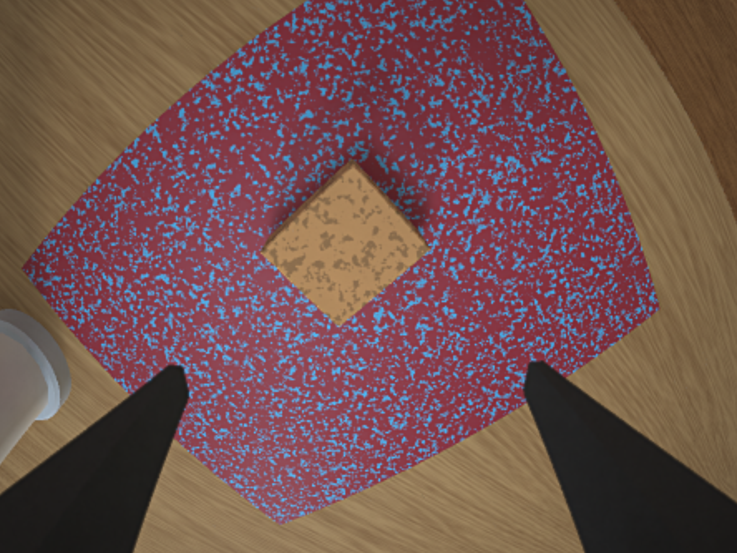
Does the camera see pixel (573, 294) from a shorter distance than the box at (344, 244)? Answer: nope
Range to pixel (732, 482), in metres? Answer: 0.383 m
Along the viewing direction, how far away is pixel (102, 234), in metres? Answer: 0.225 m
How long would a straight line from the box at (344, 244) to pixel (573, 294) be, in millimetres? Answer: 156 mm
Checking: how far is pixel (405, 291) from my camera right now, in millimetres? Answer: 250 mm
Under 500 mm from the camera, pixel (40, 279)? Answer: yep
